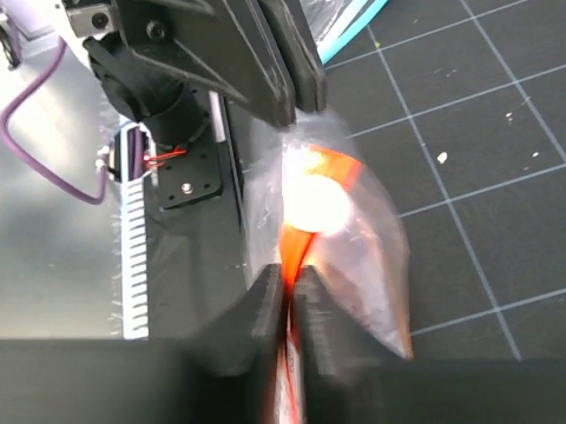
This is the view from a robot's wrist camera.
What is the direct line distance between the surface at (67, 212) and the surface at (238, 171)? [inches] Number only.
8.0
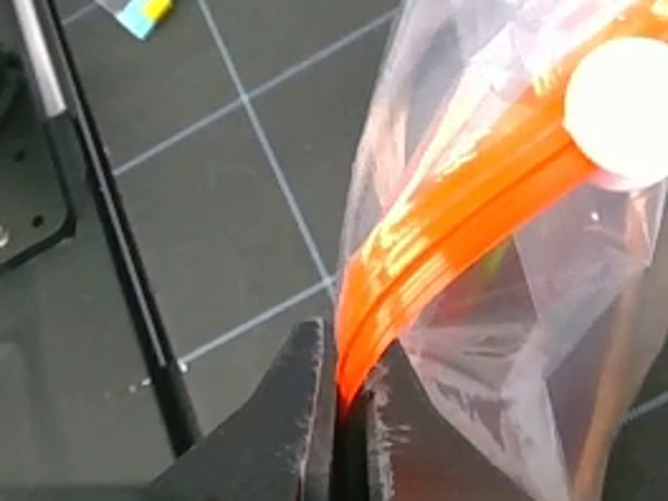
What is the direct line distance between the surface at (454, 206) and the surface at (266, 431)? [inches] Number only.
1.3
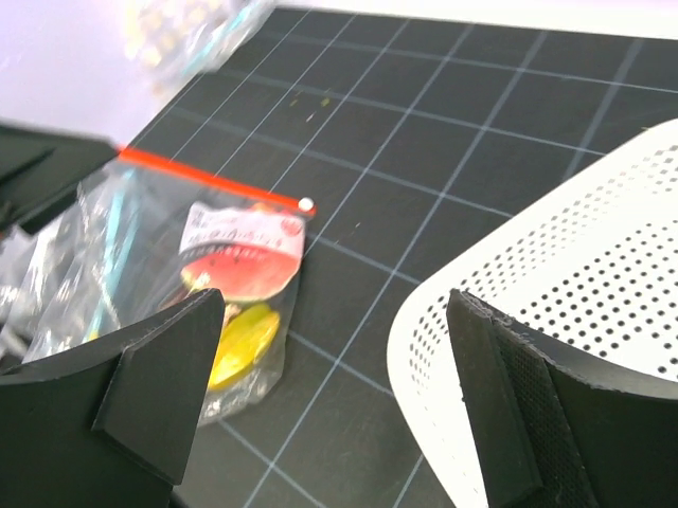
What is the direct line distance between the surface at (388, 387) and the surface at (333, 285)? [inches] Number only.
4.8
